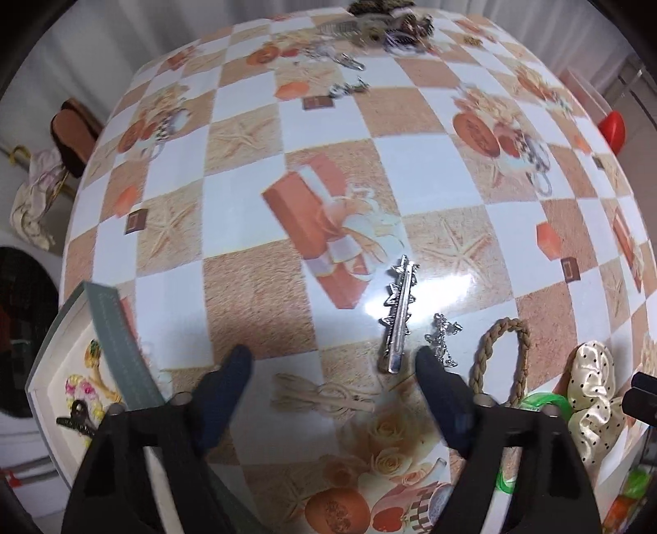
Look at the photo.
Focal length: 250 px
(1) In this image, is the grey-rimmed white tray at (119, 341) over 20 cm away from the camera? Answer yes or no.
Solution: No.
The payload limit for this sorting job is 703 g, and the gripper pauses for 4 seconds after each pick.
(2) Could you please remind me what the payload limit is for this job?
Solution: The payload limit is 703 g.
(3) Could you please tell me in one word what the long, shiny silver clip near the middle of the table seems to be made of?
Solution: Metal
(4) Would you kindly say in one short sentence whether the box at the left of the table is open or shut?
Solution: The box is open.
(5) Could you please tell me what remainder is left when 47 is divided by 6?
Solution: A remainder of 5
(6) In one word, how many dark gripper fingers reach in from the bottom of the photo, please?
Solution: Two
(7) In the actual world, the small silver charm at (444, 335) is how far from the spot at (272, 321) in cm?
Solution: 9.7 cm.
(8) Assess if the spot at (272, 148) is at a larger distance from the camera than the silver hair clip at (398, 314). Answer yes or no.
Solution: Yes.
